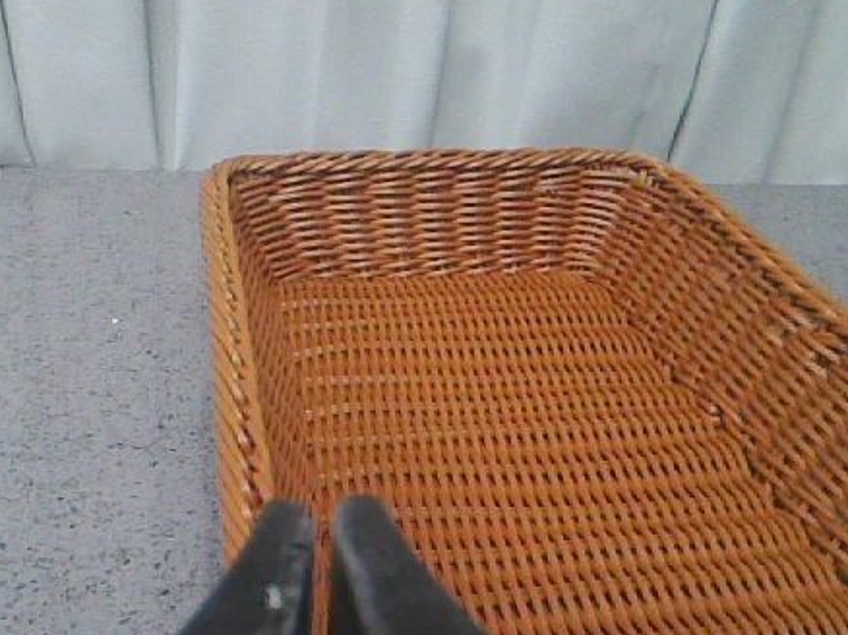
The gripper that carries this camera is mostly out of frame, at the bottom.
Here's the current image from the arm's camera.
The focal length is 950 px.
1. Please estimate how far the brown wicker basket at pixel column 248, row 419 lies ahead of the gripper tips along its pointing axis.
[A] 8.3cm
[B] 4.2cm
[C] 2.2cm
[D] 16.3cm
D
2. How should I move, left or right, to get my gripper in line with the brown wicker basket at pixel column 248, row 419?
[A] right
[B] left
B
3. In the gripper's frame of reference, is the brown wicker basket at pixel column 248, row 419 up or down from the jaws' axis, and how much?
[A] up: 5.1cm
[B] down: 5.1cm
B
